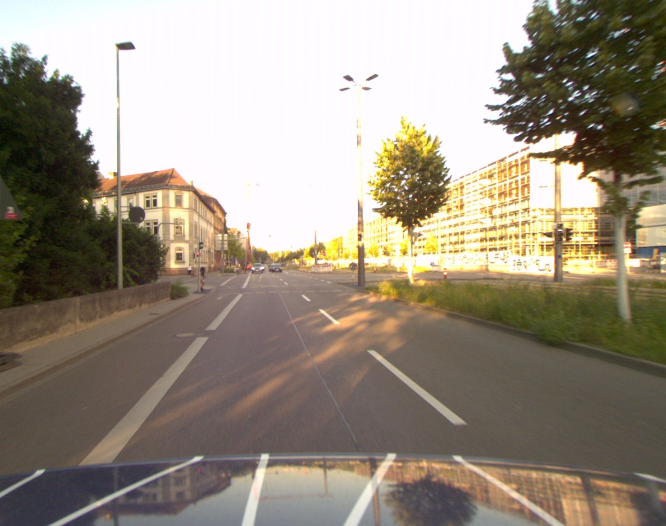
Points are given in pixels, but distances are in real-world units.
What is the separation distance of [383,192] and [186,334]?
1170 cm

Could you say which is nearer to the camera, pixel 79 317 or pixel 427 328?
pixel 79 317

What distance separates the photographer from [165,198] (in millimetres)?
47530

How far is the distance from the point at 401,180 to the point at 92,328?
14.7 metres

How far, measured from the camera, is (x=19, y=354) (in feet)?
18.2

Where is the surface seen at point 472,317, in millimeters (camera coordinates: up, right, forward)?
(-1366, 3349, 10161)

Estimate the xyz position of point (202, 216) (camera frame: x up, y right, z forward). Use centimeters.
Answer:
(754, -2151, 5838)

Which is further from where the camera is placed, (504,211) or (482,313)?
(504,211)

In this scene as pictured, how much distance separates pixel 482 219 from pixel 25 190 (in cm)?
8677

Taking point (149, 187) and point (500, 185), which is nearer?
point (149, 187)

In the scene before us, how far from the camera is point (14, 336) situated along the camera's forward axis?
5.39m

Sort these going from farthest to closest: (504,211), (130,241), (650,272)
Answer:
(504,211)
(650,272)
(130,241)

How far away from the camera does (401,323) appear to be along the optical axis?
10296mm

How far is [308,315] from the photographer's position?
1189 cm

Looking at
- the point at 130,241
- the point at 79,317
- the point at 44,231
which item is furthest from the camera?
the point at 130,241

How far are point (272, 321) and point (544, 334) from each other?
6.48 m

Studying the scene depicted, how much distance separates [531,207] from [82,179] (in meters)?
71.8

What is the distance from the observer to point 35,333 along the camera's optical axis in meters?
5.95

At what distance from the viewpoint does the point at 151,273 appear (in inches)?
611

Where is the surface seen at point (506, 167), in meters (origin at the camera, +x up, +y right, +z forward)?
(17.13, 30.01, 74.14)

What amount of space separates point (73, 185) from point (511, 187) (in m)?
74.8

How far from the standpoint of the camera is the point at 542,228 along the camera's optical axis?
69.0 meters

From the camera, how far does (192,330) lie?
929cm
